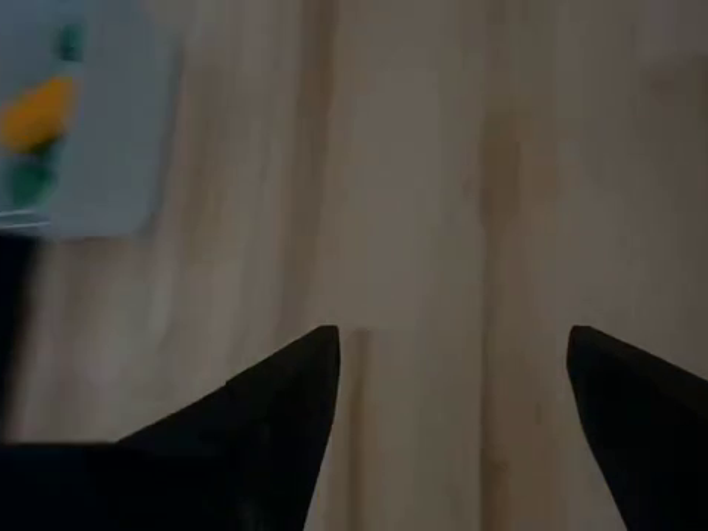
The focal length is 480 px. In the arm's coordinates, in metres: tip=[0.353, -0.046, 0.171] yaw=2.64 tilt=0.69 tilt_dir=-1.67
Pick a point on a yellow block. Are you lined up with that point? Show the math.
Yellow block: pixel (33, 118)
Going straight down, the gripper lands at: (531, 383)
Error right in the picture ≈ -0.360 m
Error up in the picture ≈ 0.204 m
Picture right, in the arm's axes = (cos(yaw), sin(yaw)) = (cos(2.64), sin(2.64)) = (-0.877, 0.481)
Picture up, in the arm's axes = (-sin(yaw), cos(yaw)) = (-0.481, -0.877)
Move = error right * picture right + error up * picture up = -0.360 * (-0.877, 0.481) + 0.204 * (-0.481, -0.877) = (0.218, -0.352) m
New position = tip + move = (0.353, -0.046) + (0.218, -0.352) = (0.571, -0.398) m
Distance to move = sqrt(0.218^2 + (-0.352)^2) = 0.414 m
Lined up (within 0.02 m)? 0.414 >= 0.02, so no
